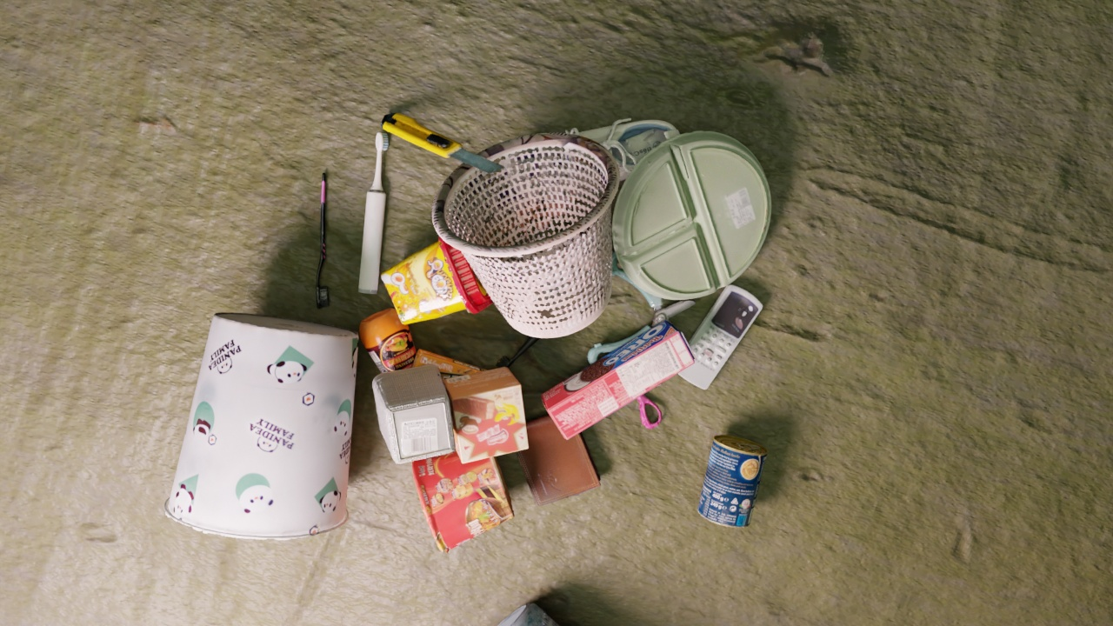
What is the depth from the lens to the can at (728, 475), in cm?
111.0
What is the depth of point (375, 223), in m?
1.085
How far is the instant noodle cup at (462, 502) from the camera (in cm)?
109.5
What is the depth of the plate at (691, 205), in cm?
104.5
